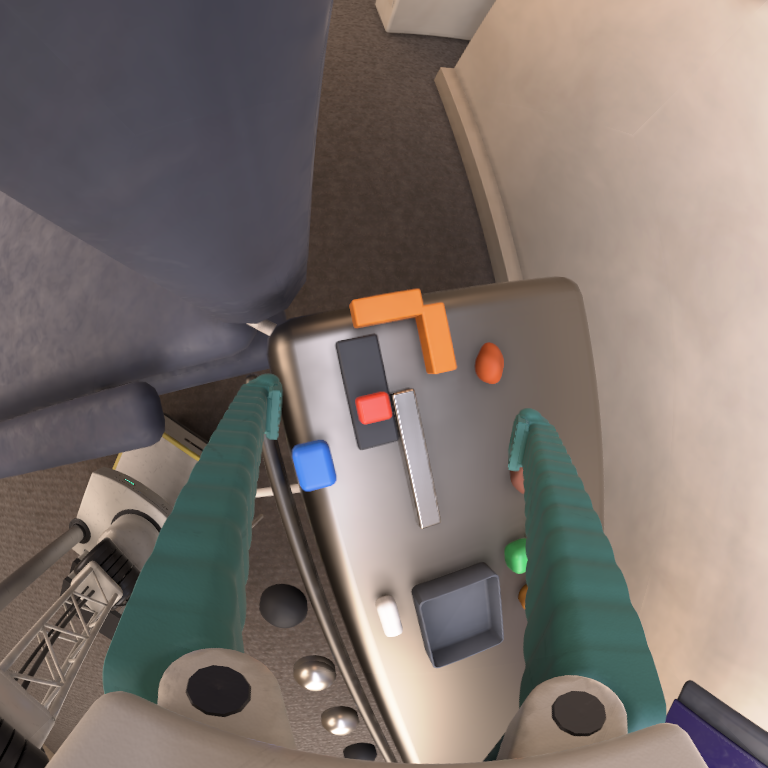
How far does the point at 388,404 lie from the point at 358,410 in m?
0.033

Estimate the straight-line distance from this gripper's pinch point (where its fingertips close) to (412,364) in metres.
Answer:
0.165

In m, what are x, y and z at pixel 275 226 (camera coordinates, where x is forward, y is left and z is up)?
(0.262, 0.085, 0.123)

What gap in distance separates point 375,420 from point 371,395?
1.09 inches

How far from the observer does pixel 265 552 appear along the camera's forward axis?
58.82 inches

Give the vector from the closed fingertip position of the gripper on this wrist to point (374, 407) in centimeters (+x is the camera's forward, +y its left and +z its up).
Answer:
(9.7, 2.1, 0.4)

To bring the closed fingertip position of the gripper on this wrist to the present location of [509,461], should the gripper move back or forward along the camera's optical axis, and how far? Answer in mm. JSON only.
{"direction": "back", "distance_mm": 34}

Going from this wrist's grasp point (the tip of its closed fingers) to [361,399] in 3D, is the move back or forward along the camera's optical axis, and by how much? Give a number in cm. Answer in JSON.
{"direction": "forward", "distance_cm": 9.5}

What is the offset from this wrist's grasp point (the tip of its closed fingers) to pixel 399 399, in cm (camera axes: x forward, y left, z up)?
(12.7, -0.7, 1.1)

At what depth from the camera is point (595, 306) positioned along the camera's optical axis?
45.94 inches

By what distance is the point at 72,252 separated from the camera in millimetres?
551

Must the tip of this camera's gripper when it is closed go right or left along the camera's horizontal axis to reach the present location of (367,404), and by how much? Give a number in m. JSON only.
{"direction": "left", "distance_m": 0.029}

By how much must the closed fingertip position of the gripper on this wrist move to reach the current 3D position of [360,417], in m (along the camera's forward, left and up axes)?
(0.098, 0.036, -0.007)

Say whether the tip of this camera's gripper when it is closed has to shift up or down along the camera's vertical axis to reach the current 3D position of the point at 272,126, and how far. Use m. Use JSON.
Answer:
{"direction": "up", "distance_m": 0.155}

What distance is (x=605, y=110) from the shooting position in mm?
796

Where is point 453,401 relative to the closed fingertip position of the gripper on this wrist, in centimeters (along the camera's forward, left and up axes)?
(16.8, -7.9, 0.7)

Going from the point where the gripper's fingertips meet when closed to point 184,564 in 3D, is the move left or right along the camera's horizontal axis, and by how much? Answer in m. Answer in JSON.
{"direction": "left", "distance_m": 0.055}

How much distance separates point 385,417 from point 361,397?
0.112 feet

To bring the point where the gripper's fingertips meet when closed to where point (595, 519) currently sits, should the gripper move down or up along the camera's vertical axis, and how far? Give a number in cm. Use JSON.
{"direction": "down", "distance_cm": 1.9}

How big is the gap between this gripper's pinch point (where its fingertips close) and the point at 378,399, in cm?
10.0
